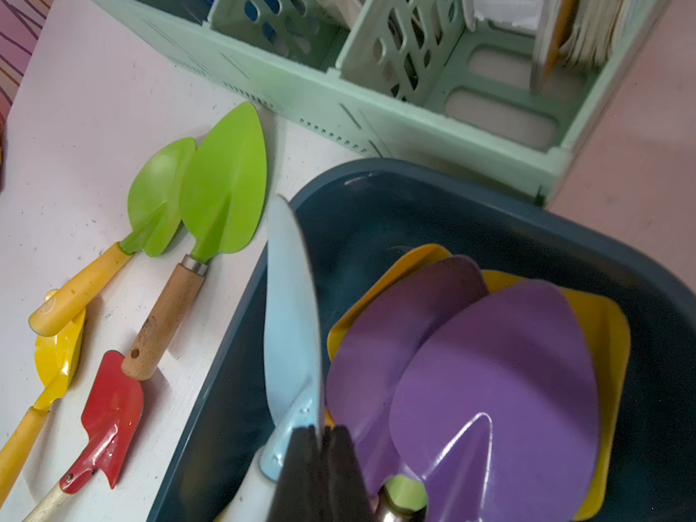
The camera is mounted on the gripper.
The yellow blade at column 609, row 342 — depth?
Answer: around 0.124 meters
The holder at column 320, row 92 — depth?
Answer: around 0.142 meters
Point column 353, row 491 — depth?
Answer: around 0.071 meters
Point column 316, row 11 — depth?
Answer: around 0.208 meters
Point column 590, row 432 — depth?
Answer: around 0.118 meters
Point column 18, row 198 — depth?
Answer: around 0.395 meters
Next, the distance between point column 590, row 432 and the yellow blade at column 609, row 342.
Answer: around 0.028 meters
